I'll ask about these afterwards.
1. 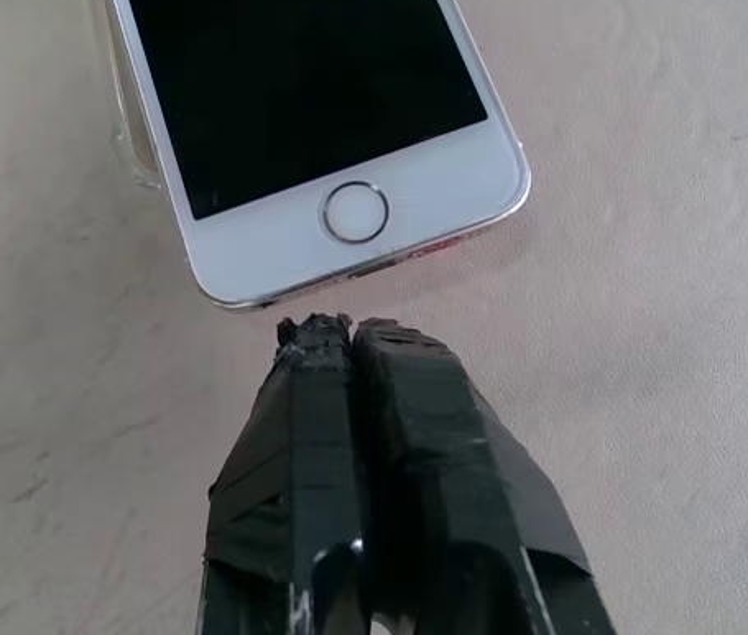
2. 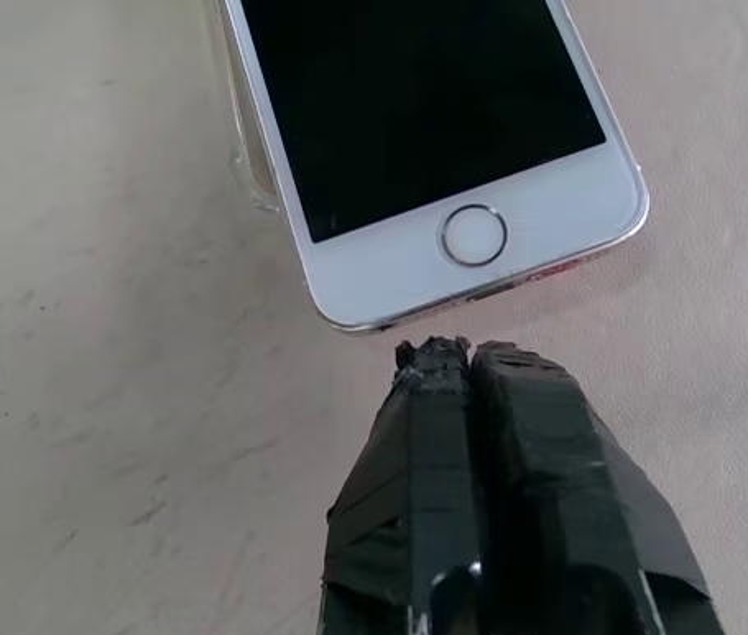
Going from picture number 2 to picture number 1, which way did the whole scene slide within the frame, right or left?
left
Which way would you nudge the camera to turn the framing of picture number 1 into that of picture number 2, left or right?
left
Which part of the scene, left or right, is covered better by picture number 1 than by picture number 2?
right
